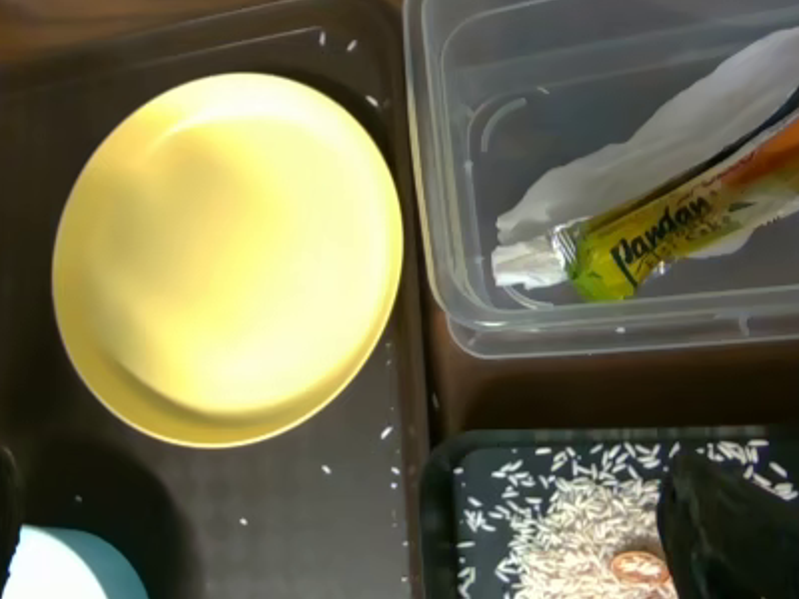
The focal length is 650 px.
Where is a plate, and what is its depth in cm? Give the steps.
Location: (228, 248)
Edges: (142, 430), (311, 91)
Size in the image = sqrt((311 - 142)**2 + (430 - 91)**2) = 379 px
True size ~ 18.5 cm
Depth = focal length * true size / size in the image = 650 * 18.5 / 379 = 31.7 cm
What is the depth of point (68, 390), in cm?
34.5
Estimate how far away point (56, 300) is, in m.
0.336
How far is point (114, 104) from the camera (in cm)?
37.2
